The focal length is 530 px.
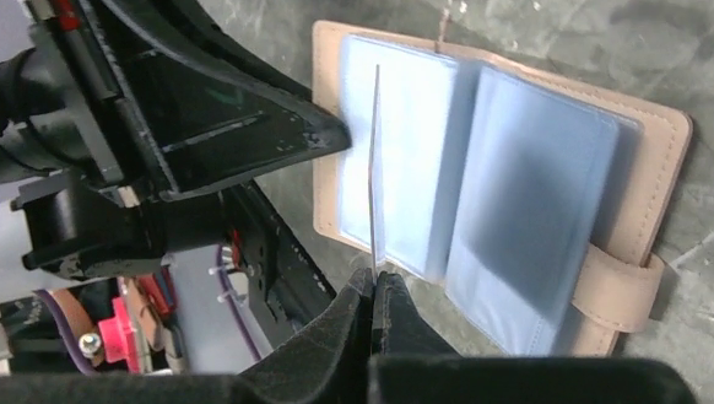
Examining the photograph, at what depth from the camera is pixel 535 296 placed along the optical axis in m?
0.173

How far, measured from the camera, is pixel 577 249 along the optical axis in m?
0.156

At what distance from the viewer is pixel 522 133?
0.170 metres

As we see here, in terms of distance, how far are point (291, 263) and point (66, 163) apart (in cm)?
17.5

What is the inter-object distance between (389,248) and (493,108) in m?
0.089

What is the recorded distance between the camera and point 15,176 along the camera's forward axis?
0.929 feet

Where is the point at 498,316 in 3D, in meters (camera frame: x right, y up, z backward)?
(0.052, -0.042, -0.191)

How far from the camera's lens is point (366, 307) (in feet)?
0.370

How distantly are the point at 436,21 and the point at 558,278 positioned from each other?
0.114m

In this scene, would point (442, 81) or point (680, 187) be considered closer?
point (680, 187)

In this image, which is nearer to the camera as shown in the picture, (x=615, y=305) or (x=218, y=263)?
(x=615, y=305)

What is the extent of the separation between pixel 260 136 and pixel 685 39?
168 millimetres

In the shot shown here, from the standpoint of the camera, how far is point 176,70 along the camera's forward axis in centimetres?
23.6

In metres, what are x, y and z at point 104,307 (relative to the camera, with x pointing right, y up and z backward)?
(-0.667, -0.282, -1.462)

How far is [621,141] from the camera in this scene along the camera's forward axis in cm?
14.3

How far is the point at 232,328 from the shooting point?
59.3 centimetres

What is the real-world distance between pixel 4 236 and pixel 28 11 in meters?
0.240

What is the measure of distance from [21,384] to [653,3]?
0.157m

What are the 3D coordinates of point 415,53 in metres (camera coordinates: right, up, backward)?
(0.023, 0.057, -0.205)

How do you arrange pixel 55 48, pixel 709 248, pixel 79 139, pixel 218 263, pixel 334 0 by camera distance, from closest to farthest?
pixel 709 248 → pixel 55 48 → pixel 79 139 → pixel 334 0 → pixel 218 263

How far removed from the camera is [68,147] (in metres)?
0.259

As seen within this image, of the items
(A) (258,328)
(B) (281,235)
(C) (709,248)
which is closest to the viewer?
(C) (709,248)
